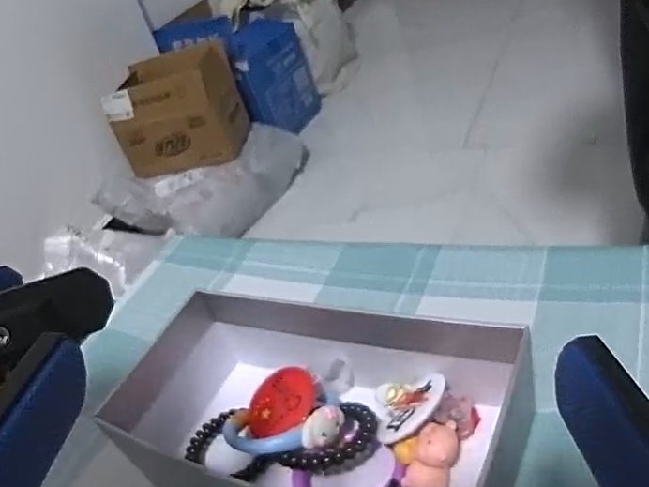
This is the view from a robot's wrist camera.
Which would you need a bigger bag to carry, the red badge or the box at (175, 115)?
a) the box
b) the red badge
a)
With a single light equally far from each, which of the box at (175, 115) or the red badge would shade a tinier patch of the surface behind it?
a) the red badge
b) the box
a)
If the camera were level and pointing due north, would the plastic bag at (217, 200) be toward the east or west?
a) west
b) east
a)
